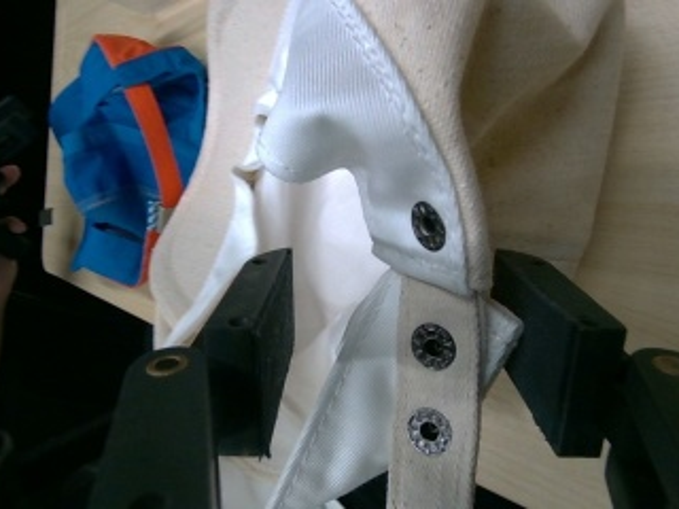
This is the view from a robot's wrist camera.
What's the depth of the spot at (656, 166) in this frame? Answer in a sentence. Its depth is about 13.7 cm.
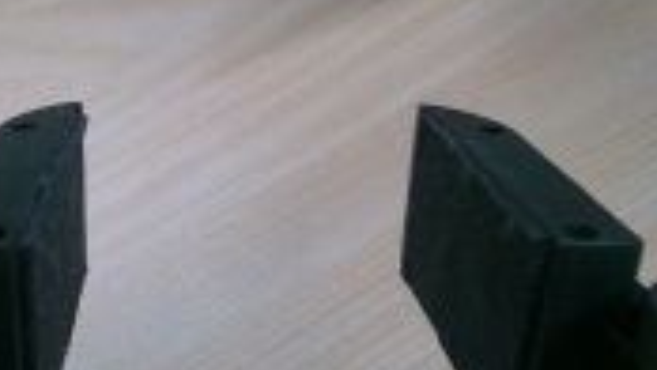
What's the depth of the spot at (300, 115) in this frame? Answer in a sentence. Its depth is about 19.6 cm.
